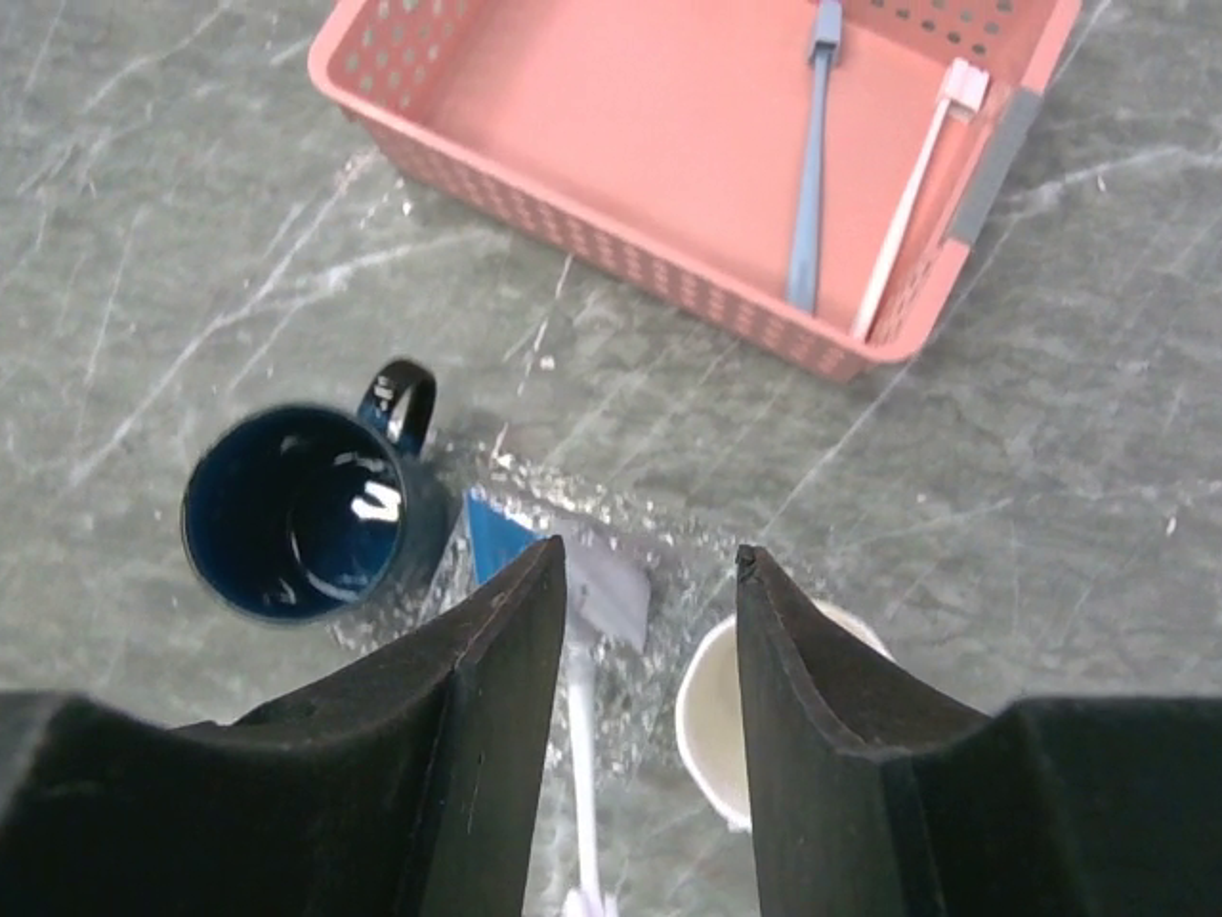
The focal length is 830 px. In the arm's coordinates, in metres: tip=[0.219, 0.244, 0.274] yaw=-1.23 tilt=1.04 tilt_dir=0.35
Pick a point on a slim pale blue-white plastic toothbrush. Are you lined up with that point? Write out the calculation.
Slim pale blue-white plastic toothbrush: pixel (800, 234)
Going straight down, the gripper lands at: (677, 585)
Gap right in the picture ≈ 0.065 m
Gap up in the picture ≈ 0.182 m
Picture right, in the arm's axes = (cos(yaw), sin(yaw)) = (cos(-1.23), sin(-1.23)) = (0.334, -0.942)
Picture up, in the arm's axes = (-sin(yaw), cos(yaw)) = (0.942, 0.334)
Move = gap right * picture right + gap up * picture up = 0.065 * (0.334, -0.942) + 0.182 * (0.942, 0.334) = (0.193, 0.000) m
New position = tip + move = (0.219, 0.244) + (0.193, 0.000) = (0.412, 0.244) m
Distance to move = sqrt(0.193^2 + 0.000^2) = 0.193 m
Lined up (within 0.02 m)? 0.193 >= 0.02, so no
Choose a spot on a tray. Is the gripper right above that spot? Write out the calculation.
Tray: pixel (604, 115)
Going straight down, the gripper lands at: (677, 585)
Gap right in the picture ≈ -0.039 m
Gap up in the picture ≈ 0.252 m
Picture right, in the arm's axes = (cos(yaw), sin(yaw)) = (cos(-1.23), sin(-1.23)) = (0.334, -0.942)
Picture up, in the arm's axes = (-sin(yaw), cos(yaw)) = (0.942, 0.334)
Move = gap right * picture right + gap up * picture up = -0.039 * (0.334, -0.942) + 0.252 * (0.942, 0.334) = (0.224, 0.121) m
New position = tip + move = (0.219, 0.244) + (0.224, 0.121) = (0.443, 0.365) m
Distance to move = sqrt(0.224^2 + 0.121^2) = 0.255 m
Lined up (within 0.02 m)? 0.255 >= 0.02, so no
